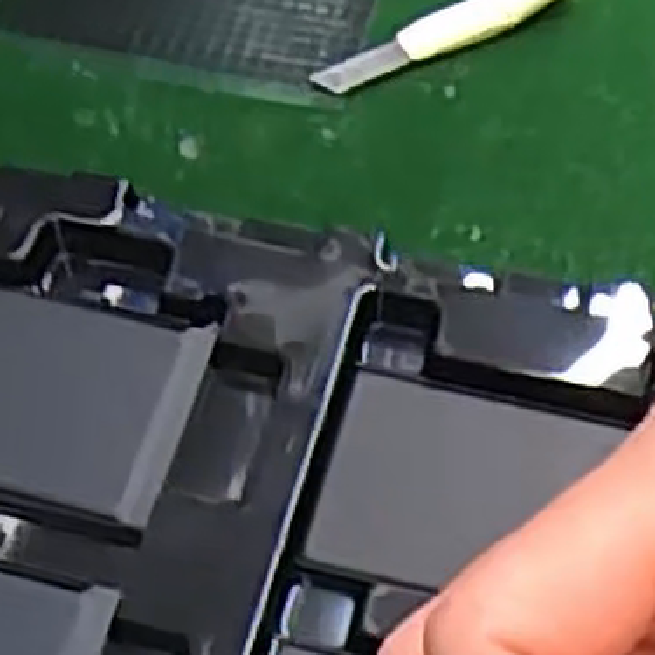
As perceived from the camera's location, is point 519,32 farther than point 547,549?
Yes

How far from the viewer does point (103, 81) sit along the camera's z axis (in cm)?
38.1

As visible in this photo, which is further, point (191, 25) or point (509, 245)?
point (191, 25)

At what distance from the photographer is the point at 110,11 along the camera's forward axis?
395 millimetres

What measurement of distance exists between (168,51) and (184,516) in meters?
0.175

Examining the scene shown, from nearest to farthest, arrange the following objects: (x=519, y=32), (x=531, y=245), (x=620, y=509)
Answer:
(x=620, y=509)
(x=531, y=245)
(x=519, y=32)

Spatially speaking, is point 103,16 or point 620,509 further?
point 103,16

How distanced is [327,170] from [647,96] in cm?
9.6

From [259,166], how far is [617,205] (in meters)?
0.096

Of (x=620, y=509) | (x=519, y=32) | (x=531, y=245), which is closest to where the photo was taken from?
(x=620, y=509)

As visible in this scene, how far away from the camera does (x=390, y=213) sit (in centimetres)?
35.3

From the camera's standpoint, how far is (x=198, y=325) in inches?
11.01

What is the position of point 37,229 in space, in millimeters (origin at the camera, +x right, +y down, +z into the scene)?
(-61, -21, 289)

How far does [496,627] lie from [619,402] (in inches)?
4.49

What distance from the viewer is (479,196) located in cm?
35.8

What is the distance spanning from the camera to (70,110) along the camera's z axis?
0.374 m

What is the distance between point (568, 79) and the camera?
38.4cm

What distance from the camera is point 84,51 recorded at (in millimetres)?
387

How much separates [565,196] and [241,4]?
0.374 ft

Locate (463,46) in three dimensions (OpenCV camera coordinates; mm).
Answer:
(39, -81, 388)

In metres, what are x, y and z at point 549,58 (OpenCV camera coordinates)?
(0.064, -0.077, 0.388)

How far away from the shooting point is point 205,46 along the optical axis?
39.2 cm
